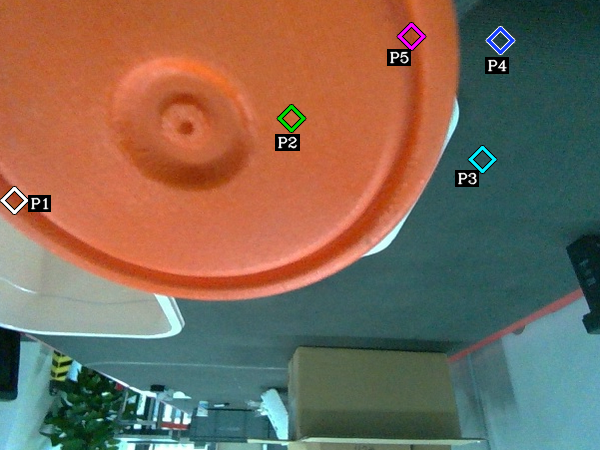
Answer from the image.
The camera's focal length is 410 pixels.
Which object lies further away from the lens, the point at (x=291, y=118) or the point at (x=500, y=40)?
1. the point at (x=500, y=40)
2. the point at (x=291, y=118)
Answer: 1. the point at (x=500, y=40)
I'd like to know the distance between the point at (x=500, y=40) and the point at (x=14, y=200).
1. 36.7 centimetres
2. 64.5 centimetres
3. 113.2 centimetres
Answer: 1. 36.7 centimetres
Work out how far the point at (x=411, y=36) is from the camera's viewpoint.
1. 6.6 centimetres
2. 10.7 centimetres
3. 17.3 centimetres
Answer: 1. 6.6 centimetres
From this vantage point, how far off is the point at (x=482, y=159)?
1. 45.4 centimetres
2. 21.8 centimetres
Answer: 1. 45.4 centimetres
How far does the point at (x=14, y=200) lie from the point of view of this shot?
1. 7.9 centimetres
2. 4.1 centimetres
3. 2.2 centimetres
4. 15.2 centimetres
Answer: 1. 7.9 centimetres
